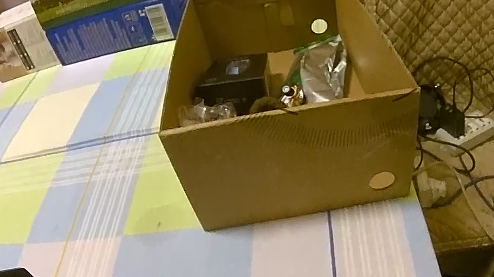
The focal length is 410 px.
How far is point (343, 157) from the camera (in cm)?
34.0
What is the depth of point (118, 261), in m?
0.400
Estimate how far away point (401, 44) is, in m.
0.816
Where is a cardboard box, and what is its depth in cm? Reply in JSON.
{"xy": [340, 153], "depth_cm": 33.7}
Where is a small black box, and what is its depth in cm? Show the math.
Pixel: (238, 80)
Edges: (198, 84), (267, 84)
Apparent span = 267 - 198 = 69 px
Physical span ~ 7.9 cm
Depth = focal length * physical span / apparent span = 410 * 7.9 / 69 = 46.9 cm
